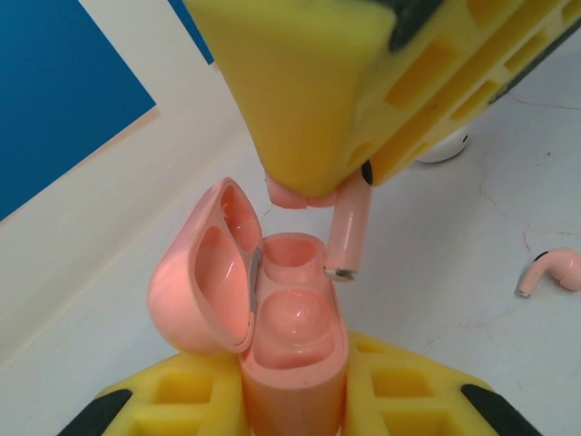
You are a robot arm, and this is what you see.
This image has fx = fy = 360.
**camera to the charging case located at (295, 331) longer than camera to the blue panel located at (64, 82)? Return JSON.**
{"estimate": false}

